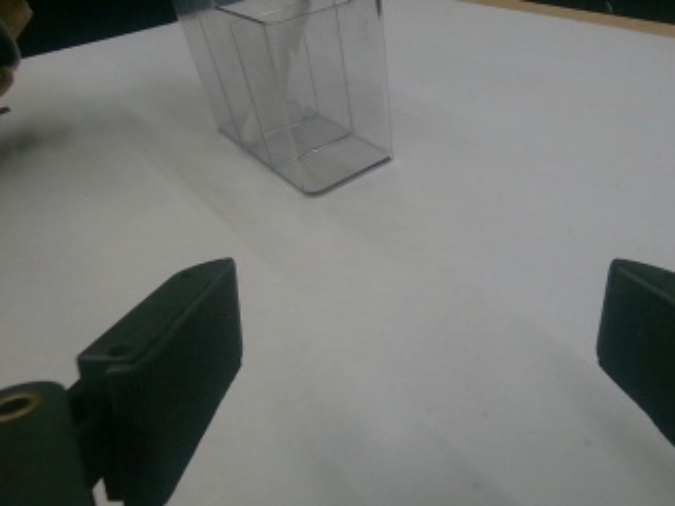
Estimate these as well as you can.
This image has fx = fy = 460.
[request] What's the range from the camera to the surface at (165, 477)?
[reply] I'd say 67 mm.
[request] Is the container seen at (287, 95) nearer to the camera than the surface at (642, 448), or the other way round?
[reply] Pretty sure it's the surface at (642, 448).
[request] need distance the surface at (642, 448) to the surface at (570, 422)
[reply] 19 mm
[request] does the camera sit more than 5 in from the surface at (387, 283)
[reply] Yep
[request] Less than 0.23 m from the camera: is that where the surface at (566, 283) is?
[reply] Yep
